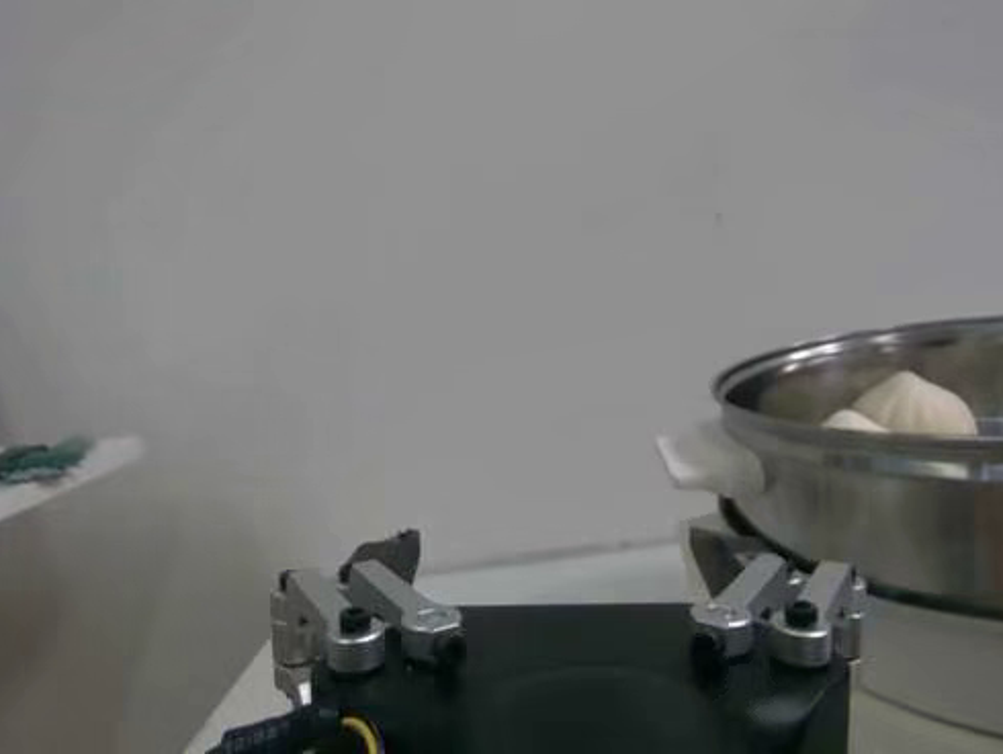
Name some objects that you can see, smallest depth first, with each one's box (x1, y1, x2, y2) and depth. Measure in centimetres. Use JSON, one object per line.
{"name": "white steamed bun", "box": [821, 408, 888, 432], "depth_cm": 37.0}
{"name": "white steamed bun", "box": [854, 371, 978, 434], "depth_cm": 42.3}

